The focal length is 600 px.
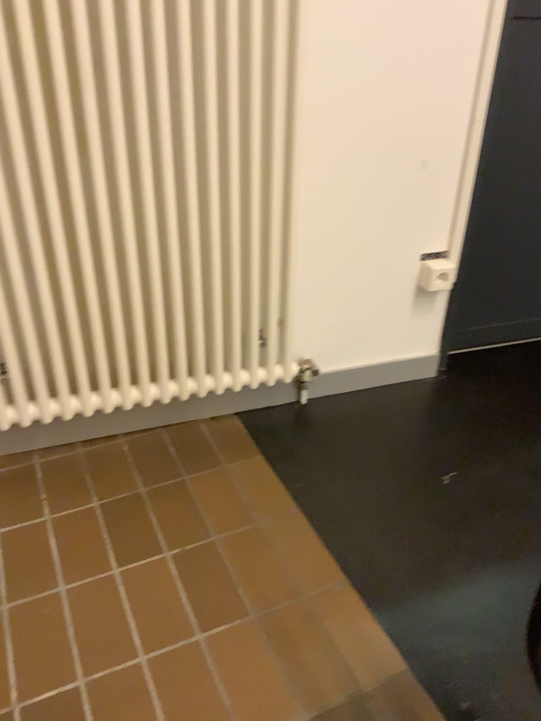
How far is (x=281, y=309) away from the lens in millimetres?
1509

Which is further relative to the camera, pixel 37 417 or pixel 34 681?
pixel 37 417

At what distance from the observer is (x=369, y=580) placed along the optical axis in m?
1.19

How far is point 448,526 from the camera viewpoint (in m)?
1.32

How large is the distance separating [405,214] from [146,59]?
0.74 m

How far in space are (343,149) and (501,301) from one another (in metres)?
0.85

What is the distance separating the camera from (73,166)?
46.7 inches

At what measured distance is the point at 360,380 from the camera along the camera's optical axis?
1.78 meters

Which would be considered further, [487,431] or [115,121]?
[487,431]

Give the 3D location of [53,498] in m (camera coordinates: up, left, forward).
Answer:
(-0.32, 0.50, 1.37)

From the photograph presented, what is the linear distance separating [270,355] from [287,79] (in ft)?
2.10

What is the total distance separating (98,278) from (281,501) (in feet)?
2.13

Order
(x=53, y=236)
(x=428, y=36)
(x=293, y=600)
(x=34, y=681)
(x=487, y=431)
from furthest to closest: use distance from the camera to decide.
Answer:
(x=487, y=431)
(x=428, y=36)
(x=53, y=236)
(x=293, y=600)
(x=34, y=681)

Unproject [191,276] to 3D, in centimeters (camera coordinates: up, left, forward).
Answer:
(19, 19, 140)

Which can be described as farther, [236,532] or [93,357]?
[93,357]

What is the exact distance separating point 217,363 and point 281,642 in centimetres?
68

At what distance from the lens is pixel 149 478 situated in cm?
144

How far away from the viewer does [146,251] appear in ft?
4.32

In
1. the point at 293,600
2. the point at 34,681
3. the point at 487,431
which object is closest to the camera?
the point at 34,681

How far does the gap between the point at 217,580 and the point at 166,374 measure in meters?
0.52

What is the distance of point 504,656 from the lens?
105cm

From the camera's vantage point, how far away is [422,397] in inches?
70.0

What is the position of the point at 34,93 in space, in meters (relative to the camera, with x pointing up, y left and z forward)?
(0.49, 0.44, 1.11)
